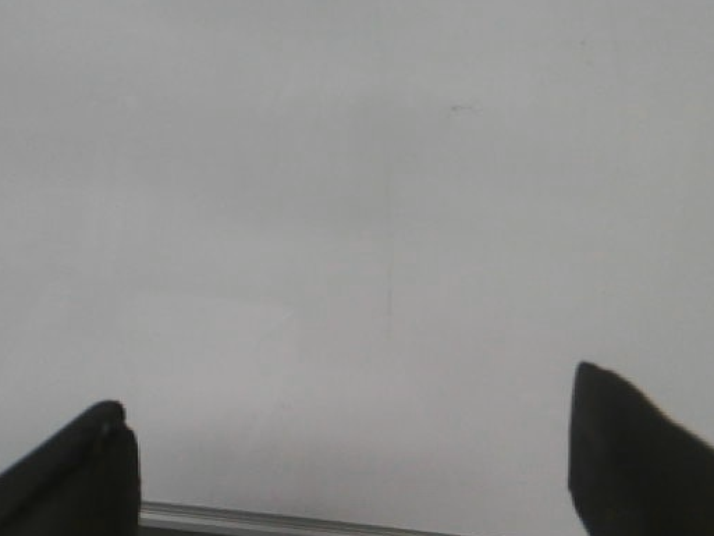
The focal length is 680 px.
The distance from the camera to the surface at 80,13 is 293 mm.
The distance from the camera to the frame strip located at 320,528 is 381 mm.
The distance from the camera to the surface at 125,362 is 343 mm.
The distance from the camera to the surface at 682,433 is 96 mm.
